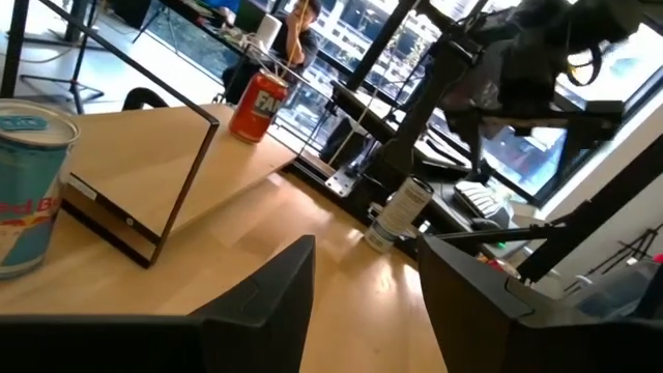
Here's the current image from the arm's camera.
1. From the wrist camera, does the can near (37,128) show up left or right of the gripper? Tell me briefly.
From what I can see, left.
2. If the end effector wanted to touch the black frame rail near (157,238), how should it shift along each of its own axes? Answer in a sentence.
Move 18.2 cm to the left, 10.0 cm down and 19.1 cm forward.
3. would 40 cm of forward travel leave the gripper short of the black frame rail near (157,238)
No.
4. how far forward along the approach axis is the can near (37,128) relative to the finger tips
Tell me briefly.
About 12.5 cm along the axis.
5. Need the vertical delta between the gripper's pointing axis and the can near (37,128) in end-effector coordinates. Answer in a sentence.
Move 1.8 cm up.
